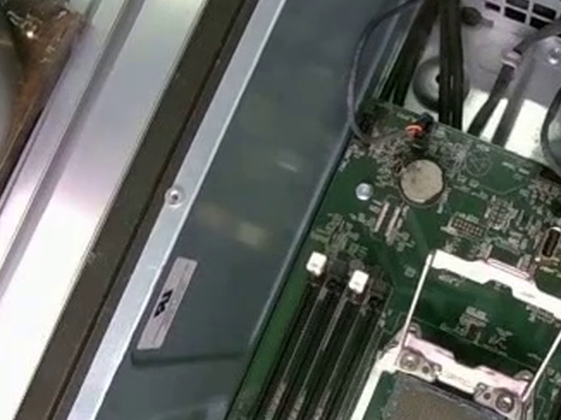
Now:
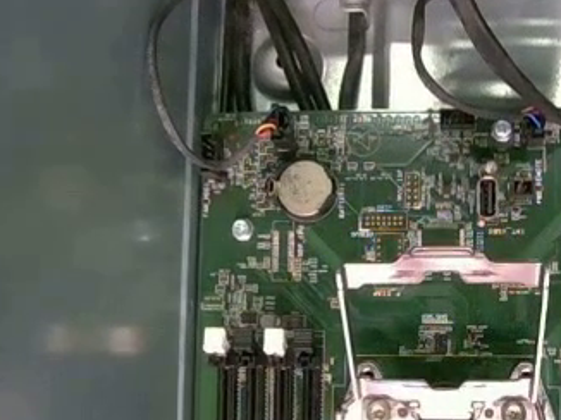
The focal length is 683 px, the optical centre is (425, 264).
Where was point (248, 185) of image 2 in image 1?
[381, 160]
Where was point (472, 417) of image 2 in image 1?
[474, 393]
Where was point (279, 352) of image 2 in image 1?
[358, 290]
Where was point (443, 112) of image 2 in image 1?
[543, 167]
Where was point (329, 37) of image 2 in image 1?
[482, 74]
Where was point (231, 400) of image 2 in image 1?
[307, 309]
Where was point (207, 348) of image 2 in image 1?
[309, 266]
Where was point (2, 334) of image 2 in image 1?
[222, 207]
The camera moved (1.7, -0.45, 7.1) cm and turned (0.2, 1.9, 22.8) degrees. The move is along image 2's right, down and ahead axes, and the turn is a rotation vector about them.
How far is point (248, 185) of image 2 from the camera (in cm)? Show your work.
Same point in image 1: (381, 160)
Lens distortion: small
Corrected for the turn = (381, 160) rotated by (-0.2, -1.9, -22.8) degrees = (322, 192)
Disparity in x = 322 − 248 = 74 px
Pixels from centre = 322 − 425 = -103 px
Depth = (focal length × move right − pixels from centre × move ahead) ÷ disparity = (683 × 1.7 − (-103) × 7.1) ÷ 74 = (1161.1 − (-731.3)) ÷ 74 = 1892.4 ÷ 74 = 25.6 cm
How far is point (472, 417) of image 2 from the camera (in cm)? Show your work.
Same point in image 1: (474, 393)
Lens distortion: small
Corrected for the turn = (474, 393) rotated by (-0.2, -1.9, -22.8) degrees = (498, 370)
Disparity in y = 370 − 417 = -47 px
Pixels from centre = 370 − 264 = 106 px
Depth = (focal length × move down − pixels from centre × move ahead) ÷ disparity = (683 × (-0.45) − 106 × 7.1) ÷ (-47) = (-307.35 − 752.6) ÷ (-47) = -1059.95 ÷ (-47) = 22.6 cm
